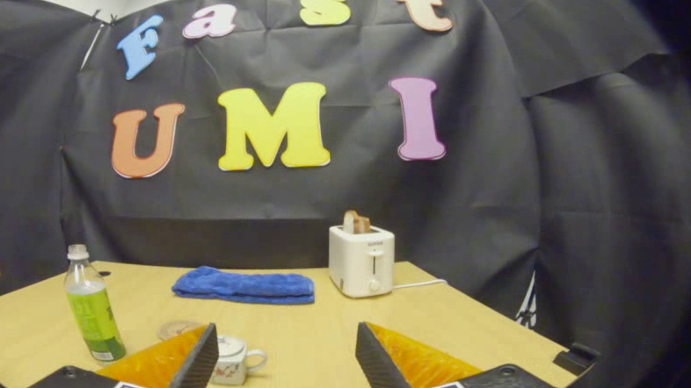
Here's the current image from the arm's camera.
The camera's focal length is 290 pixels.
Report the depth value at point x=482, y=129.
80.1 centimeters.
camera distance: point x=444, y=118 less than point x=258, y=366? Answer yes or no.
No.
From the camera, how far is point x=230, y=87?
82.9 centimeters.
Point x=230, y=87 and point x=348, y=260: distance?
73.0 centimeters.
Is it the case that point x=348, y=260 lies farther from the camera than point x=422, y=77? Answer yes or no.
No.
